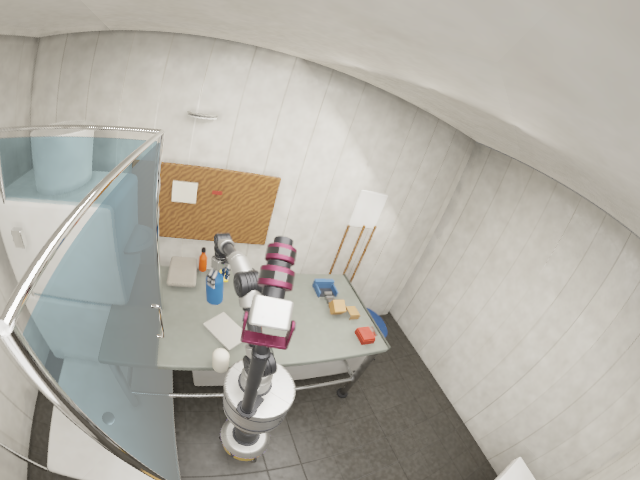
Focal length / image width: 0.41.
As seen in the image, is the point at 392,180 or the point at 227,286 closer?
the point at 227,286

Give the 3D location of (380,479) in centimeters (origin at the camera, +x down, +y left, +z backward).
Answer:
(213.6, -54.0, -160.6)

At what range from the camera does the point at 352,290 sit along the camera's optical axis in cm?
250.1

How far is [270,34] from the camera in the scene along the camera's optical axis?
1061 millimetres

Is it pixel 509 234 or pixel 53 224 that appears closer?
pixel 53 224

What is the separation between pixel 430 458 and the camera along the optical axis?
1.84m

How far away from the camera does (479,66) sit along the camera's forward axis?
0.59 meters

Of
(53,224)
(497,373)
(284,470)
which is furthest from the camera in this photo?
(497,373)

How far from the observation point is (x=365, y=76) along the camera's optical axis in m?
1.60

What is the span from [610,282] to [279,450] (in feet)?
10.31

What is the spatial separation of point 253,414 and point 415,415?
225.9 cm

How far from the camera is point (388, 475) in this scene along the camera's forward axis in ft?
5.41

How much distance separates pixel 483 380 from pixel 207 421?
9.221 feet

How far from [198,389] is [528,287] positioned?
3265mm

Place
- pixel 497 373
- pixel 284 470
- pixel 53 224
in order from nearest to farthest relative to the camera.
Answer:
pixel 53 224 < pixel 284 470 < pixel 497 373

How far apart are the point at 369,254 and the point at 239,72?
2224 mm

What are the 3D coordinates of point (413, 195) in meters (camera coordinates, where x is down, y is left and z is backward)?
(-0.473, -0.994, -2.644)

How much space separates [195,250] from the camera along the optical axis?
215.8 cm

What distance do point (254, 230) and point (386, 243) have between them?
58.61 inches

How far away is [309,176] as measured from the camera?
2150mm

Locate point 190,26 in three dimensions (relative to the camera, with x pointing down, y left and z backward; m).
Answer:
(-1.221, 0.741, -1.019)

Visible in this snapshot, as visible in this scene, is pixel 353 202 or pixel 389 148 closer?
pixel 389 148

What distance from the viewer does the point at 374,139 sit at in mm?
2144
